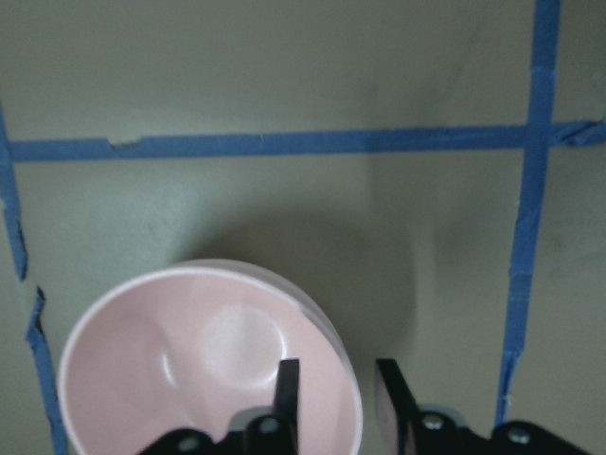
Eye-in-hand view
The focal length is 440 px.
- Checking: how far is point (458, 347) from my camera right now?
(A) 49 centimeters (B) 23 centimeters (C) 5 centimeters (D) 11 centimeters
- B
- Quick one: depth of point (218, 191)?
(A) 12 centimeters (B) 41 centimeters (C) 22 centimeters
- C
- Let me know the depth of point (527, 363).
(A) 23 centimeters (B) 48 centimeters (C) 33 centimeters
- A
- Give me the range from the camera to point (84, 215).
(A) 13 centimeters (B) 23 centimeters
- B
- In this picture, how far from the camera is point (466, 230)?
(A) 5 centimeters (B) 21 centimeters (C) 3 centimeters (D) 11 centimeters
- B
